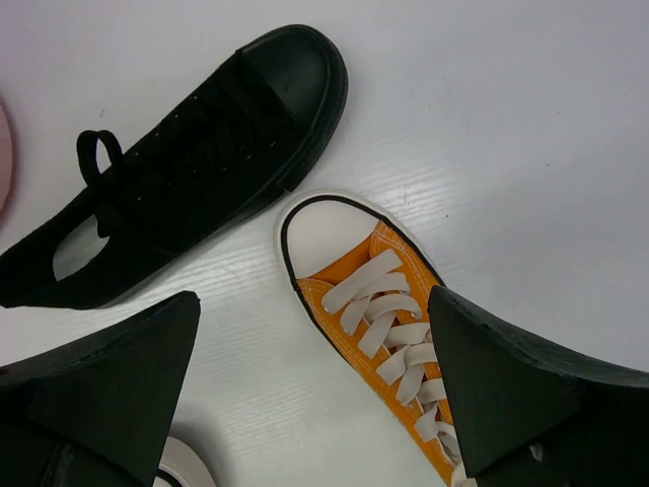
**Question:** The orange shoe at (361, 276): how far in front of the fingers, along the direction the hand points? Answer in mm. Reply in plain English.
**Answer:** The orange shoe at (361, 276): 54 mm.

**Question:** How far do the fingertips need to slide left or right to match up with the orange shoe at (361, 276)? Answer in mm. Reply in plain English.
**Answer:** Something like 26 mm to the right.

**Question:** Relative to the TCP, is the black shoe at (248, 134) off to the right?
**Answer:** no

